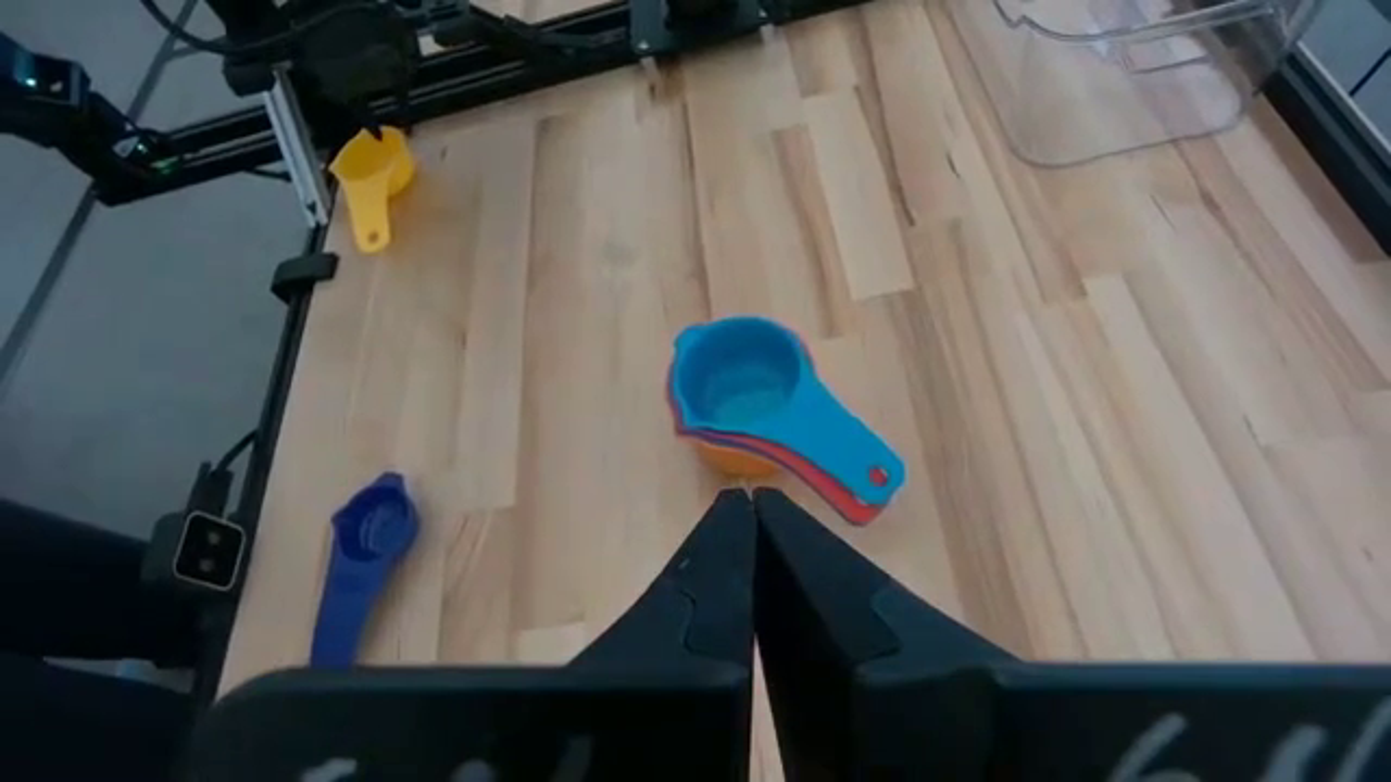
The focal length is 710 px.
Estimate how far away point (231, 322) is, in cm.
188.4
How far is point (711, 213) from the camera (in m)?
0.531
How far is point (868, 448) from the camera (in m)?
0.357
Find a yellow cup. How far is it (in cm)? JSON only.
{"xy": [374, 164], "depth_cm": 61.0}
